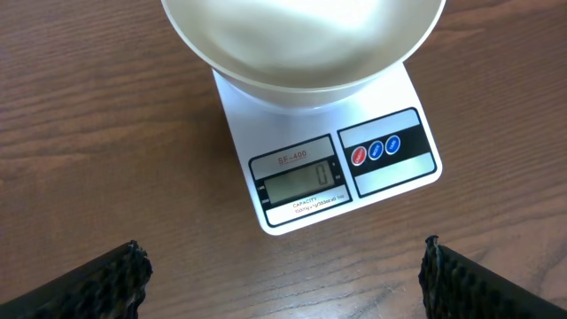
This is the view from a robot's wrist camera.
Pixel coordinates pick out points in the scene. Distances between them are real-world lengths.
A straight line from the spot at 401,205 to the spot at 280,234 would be 10.2cm long.
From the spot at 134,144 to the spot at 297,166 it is 14.0cm.
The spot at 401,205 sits 23.6cm from the camera.
